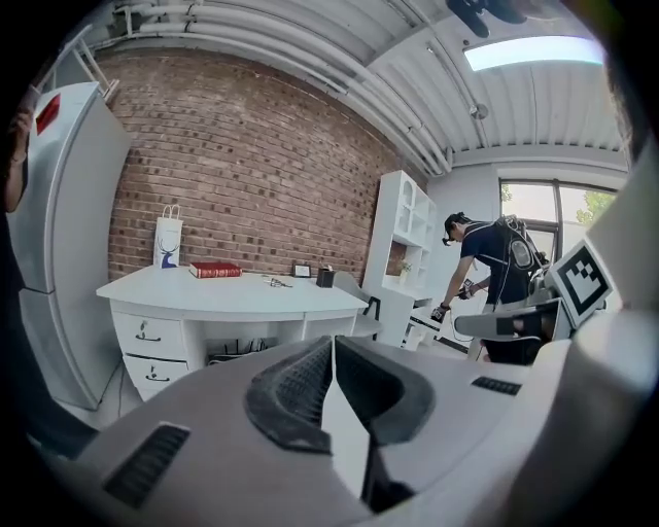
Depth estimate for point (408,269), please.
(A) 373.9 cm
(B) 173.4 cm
(B)
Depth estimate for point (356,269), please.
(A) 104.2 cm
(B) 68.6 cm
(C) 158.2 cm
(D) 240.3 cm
(C)
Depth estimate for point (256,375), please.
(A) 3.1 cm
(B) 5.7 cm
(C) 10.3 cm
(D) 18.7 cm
(B)
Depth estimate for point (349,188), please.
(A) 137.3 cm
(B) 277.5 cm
(A)
